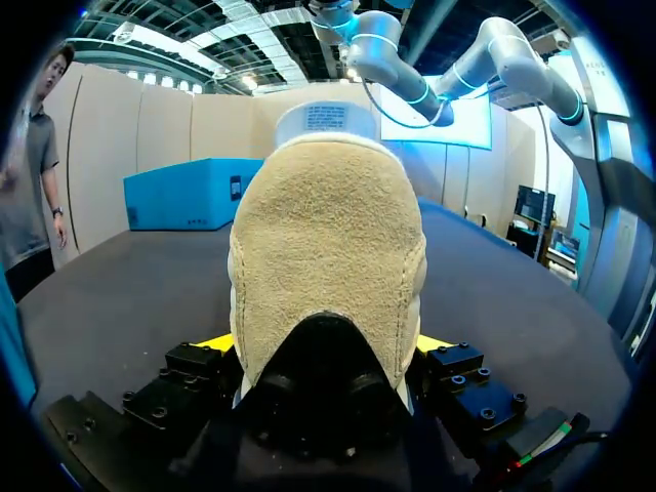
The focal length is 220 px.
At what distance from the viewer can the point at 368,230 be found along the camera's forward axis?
0.207 feet

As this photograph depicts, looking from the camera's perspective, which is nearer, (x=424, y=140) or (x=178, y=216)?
(x=178, y=216)

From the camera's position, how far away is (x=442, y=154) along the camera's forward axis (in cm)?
181.7

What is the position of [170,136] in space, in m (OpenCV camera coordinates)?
(-1.641, -1.212, 1.616)

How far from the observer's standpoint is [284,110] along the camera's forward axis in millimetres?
2154

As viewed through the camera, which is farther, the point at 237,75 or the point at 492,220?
the point at 237,75

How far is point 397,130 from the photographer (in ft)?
5.558

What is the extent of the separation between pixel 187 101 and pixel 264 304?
275.3 centimetres

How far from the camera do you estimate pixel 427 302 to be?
0.188 metres

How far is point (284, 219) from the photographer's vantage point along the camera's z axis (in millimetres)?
63

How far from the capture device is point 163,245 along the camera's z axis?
1.006 feet

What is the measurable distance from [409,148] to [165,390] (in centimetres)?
234.3

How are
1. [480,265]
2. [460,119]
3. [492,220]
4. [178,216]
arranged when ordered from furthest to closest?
[492,220] > [460,119] > [178,216] > [480,265]

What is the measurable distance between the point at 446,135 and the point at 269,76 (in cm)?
448.7

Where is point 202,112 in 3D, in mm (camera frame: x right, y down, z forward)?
(-1440, -1624, 1841)

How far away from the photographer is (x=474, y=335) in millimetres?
140

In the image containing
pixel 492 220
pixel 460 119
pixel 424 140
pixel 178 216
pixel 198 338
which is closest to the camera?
pixel 198 338

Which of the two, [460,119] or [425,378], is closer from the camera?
[425,378]

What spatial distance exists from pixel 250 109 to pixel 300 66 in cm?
234.9

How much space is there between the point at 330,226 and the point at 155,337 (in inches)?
6.61

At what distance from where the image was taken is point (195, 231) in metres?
0.381

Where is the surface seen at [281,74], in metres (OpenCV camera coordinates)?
(-0.975, -3.876, 3.504)

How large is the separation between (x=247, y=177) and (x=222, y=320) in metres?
0.440
